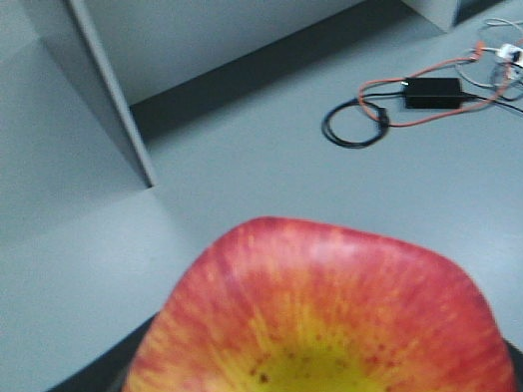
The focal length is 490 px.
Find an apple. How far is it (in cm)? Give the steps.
Location: (320, 349)
Opposite edges: (139, 348), (505, 348)
Apparent span = 505 - 139 = 366 px
True span ≈ 6.0 cm
Distance = focal length · true span / apparent span = 490 · 6.0 / 366 = 8.0 cm
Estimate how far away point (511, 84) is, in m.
1.612
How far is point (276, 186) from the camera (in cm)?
136.0
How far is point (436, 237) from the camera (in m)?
1.288
